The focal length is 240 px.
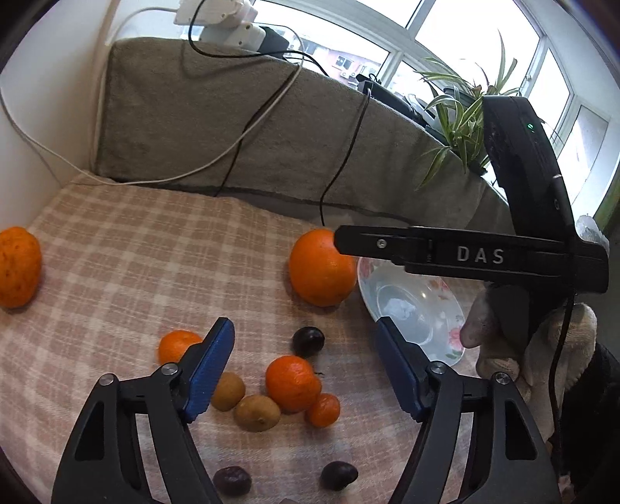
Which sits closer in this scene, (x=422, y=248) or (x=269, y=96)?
(x=422, y=248)

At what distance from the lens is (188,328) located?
0.166 metres

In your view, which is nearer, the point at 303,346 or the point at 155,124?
the point at 303,346

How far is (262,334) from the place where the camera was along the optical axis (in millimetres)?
191

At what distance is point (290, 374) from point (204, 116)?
0.286m

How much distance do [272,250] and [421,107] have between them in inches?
19.61

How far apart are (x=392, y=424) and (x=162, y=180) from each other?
39.3 cm

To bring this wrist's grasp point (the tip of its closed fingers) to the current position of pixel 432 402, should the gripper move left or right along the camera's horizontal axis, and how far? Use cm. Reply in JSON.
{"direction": "right", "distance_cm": 4.1}

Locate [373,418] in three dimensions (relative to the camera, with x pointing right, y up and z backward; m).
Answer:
(0.059, -0.138, -0.165)

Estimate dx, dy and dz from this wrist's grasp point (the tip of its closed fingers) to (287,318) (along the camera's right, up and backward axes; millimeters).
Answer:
(-16, -21, -82)

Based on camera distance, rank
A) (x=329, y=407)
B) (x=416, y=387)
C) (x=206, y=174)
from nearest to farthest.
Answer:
(x=416, y=387) < (x=329, y=407) < (x=206, y=174)

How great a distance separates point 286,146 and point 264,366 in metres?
0.253

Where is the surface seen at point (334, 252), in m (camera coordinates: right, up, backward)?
(0.027, 0.004, -0.213)

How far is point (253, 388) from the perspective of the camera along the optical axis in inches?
6.10

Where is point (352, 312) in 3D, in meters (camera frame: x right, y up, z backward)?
(0.050, -0.059, -0.250)

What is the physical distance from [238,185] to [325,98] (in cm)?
16.4

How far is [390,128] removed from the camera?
0.905ft

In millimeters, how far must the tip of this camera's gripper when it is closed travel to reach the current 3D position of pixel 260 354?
73

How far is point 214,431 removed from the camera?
0.389 feet

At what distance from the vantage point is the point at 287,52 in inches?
7.89

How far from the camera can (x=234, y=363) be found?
0.536ft

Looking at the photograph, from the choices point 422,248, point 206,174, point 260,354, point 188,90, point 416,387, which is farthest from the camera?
point 206,174

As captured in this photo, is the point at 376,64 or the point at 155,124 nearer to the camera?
the point at 155,124

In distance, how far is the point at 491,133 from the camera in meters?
0.110

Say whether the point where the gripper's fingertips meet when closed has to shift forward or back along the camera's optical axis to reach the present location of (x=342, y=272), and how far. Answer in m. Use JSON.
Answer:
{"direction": "forward", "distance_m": 0.081}

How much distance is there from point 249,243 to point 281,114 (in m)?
0.161

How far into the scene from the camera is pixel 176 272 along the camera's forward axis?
0.642 feet
